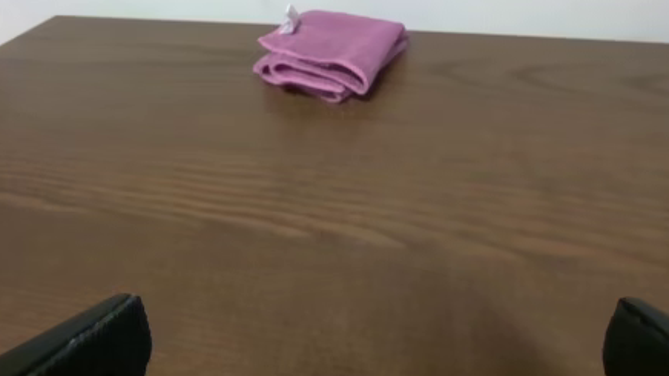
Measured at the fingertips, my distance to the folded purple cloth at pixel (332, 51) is 391 millimeters.
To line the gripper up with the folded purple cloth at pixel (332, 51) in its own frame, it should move 39 millimeters left and 54 millimeters down.
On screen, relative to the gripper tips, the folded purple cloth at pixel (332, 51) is higher.
